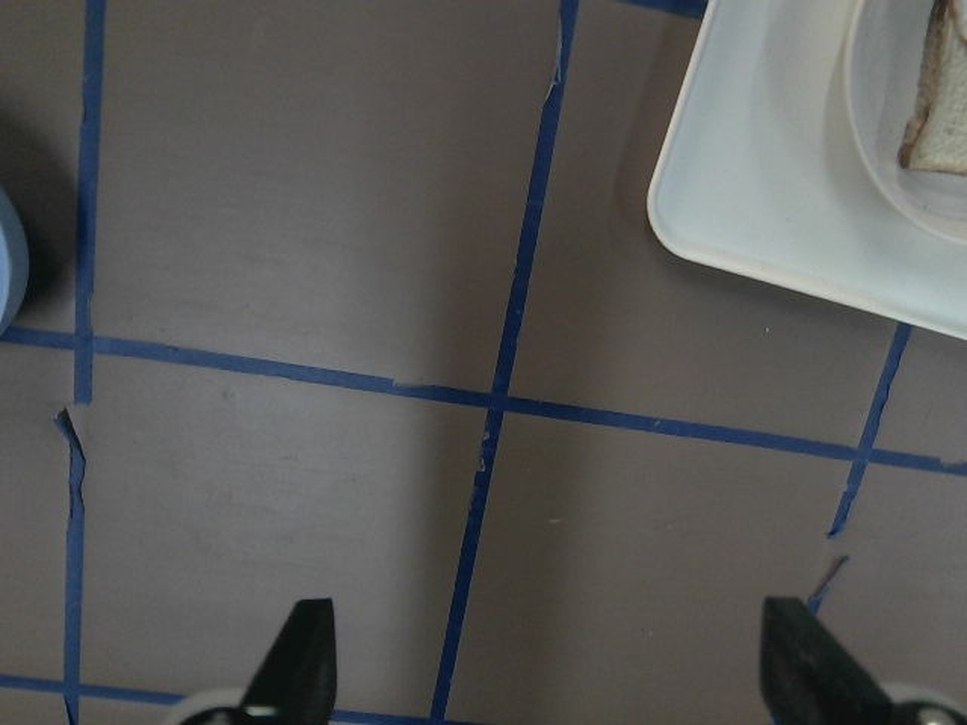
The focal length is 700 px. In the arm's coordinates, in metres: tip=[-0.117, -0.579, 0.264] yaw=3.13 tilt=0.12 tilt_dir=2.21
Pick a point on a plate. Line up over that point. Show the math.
Plate: at (887, 30)
Where the gripper would land: (478, 369)
Error right in the image: about 0.229 m
Error up in the image: about 0.186 m
Image right, in the arm's axes = (cos(yaw), sin(yaw)) = (cos(3.13), sin(3.13)) = (-1.000, 0.012)
Image up, in the arm's axes = (-sin(yaw), cos(yaw)) = (-0.012, -1.000)
Move = error right * image right + error up * image up = 0.229 * (-1.000, 0.012) + 0.186 * (-0.012, -1.000) = (-0.231, -0.183) m
New position = tip + move = (-0.117, -0.579) + (-0.231, -0.183) = (-0.348, -0.762) m
Distance to move = sqrt((-0.231)^2 + (-0.183)^2) = 0.295 m
Lined up already (within 0.02 m)? 0.295 >= 0.02, so no
